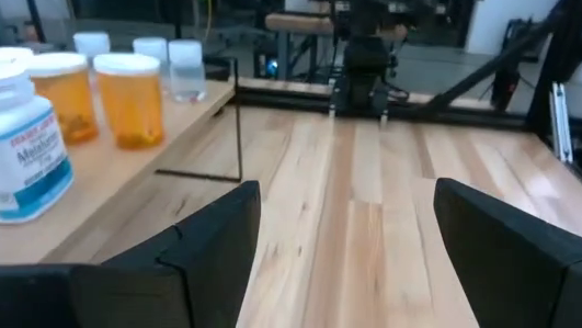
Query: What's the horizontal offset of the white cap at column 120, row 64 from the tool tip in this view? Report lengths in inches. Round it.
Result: left: 6
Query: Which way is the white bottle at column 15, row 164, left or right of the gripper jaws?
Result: left
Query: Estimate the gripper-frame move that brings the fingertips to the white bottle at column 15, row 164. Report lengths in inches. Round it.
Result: left: 7 / down: 1 / forward: 3
